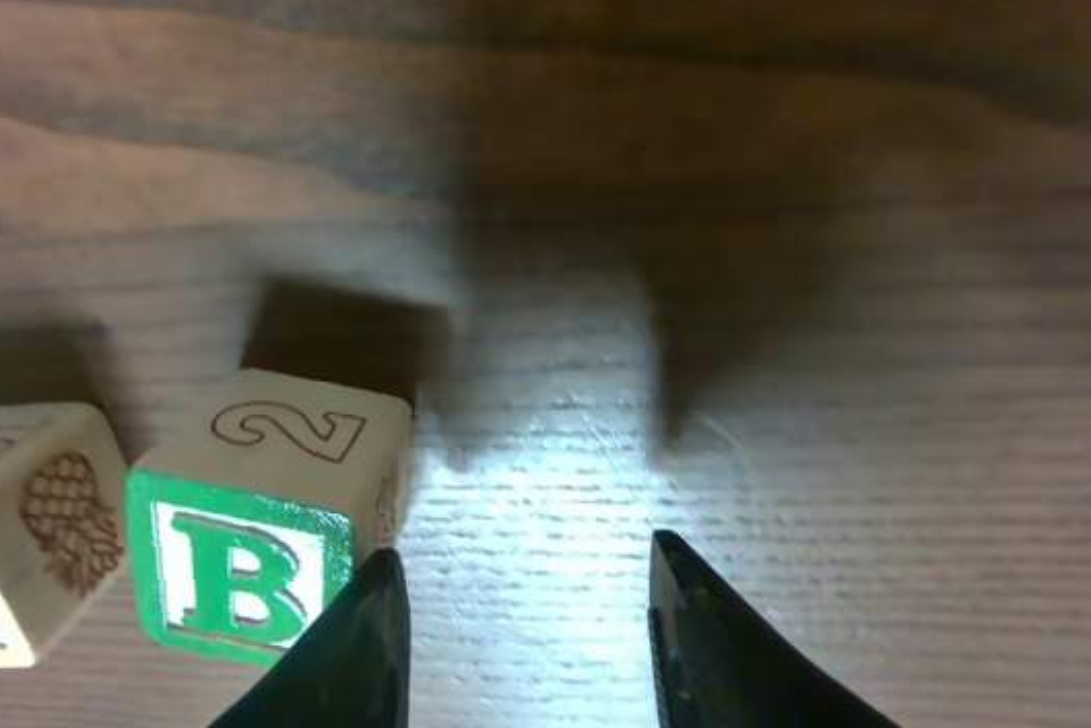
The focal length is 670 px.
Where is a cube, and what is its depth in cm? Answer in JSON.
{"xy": [262, 491], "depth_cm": 8.5}
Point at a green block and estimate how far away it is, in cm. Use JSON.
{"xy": [240, 553], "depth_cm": 8.7}
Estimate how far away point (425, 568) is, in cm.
12.1
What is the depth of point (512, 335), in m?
0.101
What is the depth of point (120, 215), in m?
0.101
